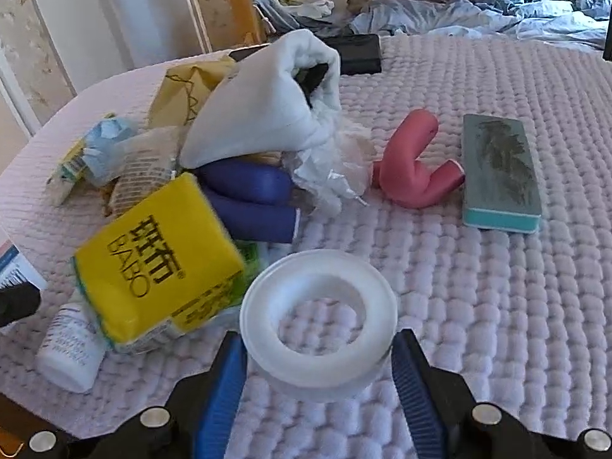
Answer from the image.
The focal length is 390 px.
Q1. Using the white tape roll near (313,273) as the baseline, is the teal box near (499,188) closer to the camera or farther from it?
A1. farther

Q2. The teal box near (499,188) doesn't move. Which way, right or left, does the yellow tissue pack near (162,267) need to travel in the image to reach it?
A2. right

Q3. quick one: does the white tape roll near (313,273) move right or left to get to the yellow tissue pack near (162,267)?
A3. left

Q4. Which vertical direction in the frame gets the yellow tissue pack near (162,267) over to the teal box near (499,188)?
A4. up

